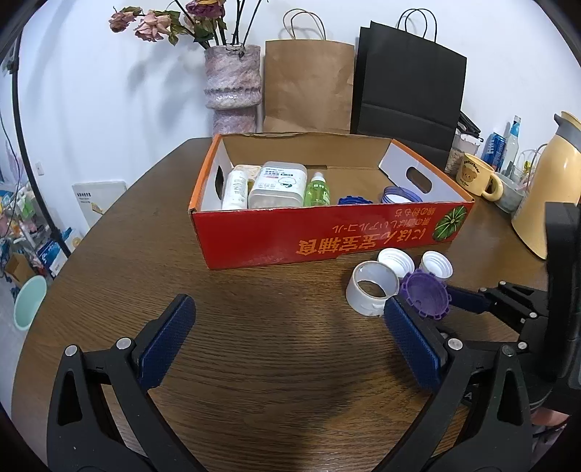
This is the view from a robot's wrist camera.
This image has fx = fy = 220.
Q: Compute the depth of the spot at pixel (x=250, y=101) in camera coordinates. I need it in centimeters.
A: Roughly 41.0 centimeters from the viewpoint.
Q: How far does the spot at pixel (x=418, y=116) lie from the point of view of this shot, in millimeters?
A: The spot at pixel (x=418, y=116) sits about 389 millimeters away.
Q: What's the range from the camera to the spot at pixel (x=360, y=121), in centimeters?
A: The spot at pixel (x=360, y=121) sits about 41.6 centimeters away.
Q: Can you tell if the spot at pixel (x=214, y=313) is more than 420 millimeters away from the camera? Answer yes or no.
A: no
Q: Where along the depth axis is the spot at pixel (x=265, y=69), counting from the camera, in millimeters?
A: That's 417 millimeters.
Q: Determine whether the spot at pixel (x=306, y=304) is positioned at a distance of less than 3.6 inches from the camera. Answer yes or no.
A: no
